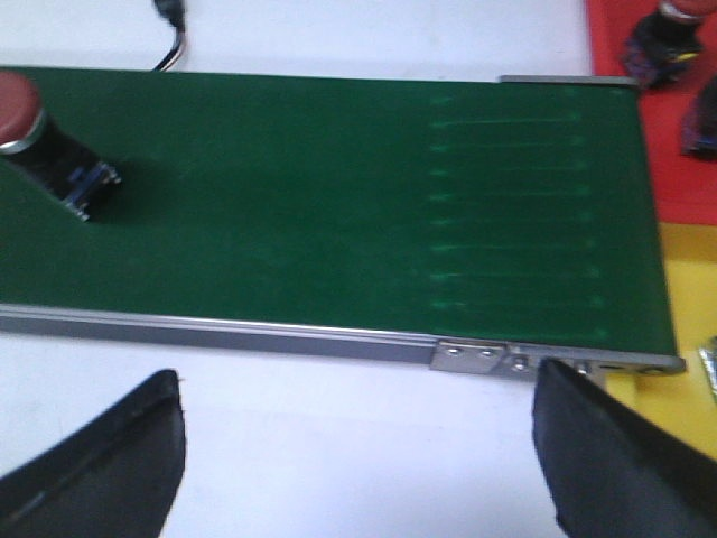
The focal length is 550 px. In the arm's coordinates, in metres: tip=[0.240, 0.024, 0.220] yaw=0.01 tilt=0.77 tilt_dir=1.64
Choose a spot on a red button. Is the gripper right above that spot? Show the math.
Red button: pixel (20, 105)
Going straight down, the gripper lands at: (391, 464)
Gap right in the picture ≈ -0.142 m
Gap up in the picture ≈ 0.129 m
Picture right, in the arm's axes = (cos(yaw), sin(yaw)) = (cos(0.01), sin(0.01)) = (1.000, 0.010)
Picture up, in the arm's axes = (-sin(yaw), cos(yaw)) = (-0.010, 1.000)
Move = gap right × picture right + gap up × picture up = -0.142 × (1.000, 0.010) + 0.129 × (-0.010, 1.000) = (-0.143, 0.128) m
Goal = tip + move = (0.240, 0.024) + (-0.143, 0.128) = (0.097, 0.152) m
Distance to move = √((-0.143)² + 0.128²) = 0.192 m
Lined up (within 0.02 m)? 0.192 ≥ 0.02, so no
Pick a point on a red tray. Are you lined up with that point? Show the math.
Red tray: pixel (683, 179)
Going straight down, the gripper lands at: (391, 464)
Gap right in the picture ≈ 0.196 m
Gap up in the picture ≈ 0.170 m
Picture right, in the arm's axes = (cos(yaw), sin(yaw)) = (cos(0.01), sin(0.01)) = (1.000, 0.010)
Picture up, in the arm's axes = (-sin(yaw), cos(yaw)) = (-0.010, 1.000)
Move = gap right × picture right + gap up × picture up = 0.196 × (1.000, 0.010) + 0.170 × (-0.010, 1.000) = (0.194, 0.172) m
Goal = tip + move = (0.240, 0.024) + (0.194, 0.172) = (0.434, 0.196) m
Distance to move = √(0.194² + 0.172²) = 0.259 m
Lined up (within 0.02 m)? 0.259 ≥ 0.02, so no
